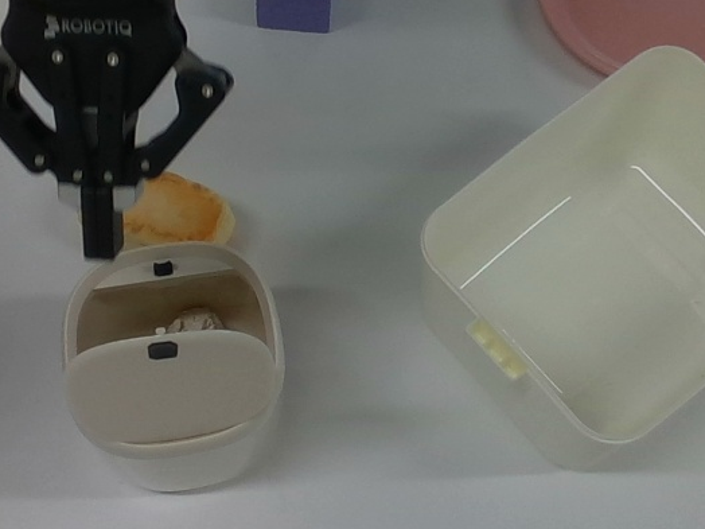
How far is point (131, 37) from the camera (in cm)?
54.0
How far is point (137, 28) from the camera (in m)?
0.539
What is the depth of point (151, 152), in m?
0.556
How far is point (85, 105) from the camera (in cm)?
55.3
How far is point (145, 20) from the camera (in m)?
0.537
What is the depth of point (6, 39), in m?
0.547
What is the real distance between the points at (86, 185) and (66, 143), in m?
0.024
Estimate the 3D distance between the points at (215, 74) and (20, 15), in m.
0.091
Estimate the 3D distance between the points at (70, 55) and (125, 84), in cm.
2.8
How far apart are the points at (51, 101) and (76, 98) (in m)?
0.011
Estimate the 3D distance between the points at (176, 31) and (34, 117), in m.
0.084
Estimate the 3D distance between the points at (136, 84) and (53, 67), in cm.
3.8
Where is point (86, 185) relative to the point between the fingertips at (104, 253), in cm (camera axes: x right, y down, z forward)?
-0.5, -3.3, -1.8
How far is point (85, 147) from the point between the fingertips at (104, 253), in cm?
5.9
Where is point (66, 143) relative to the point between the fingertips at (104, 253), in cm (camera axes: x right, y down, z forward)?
-1.2, -5.3, -3.0
